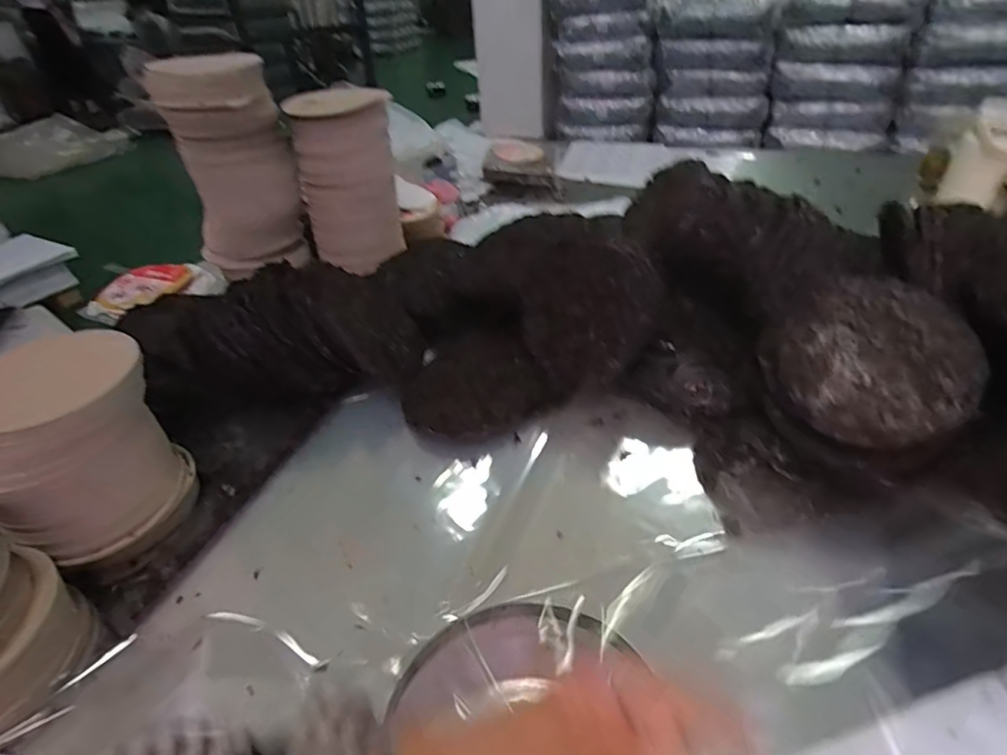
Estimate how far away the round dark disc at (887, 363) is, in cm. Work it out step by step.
Edge pixels: (760, 363), (988, 363)
Physical size: about 26.2 cm
Size in pixels = 988 - 760 = 228 px
Focal length: about 540 px
Depth = focal length * physical size / size in pixels = 540 * 26.2 / 228 = 62.1 cm
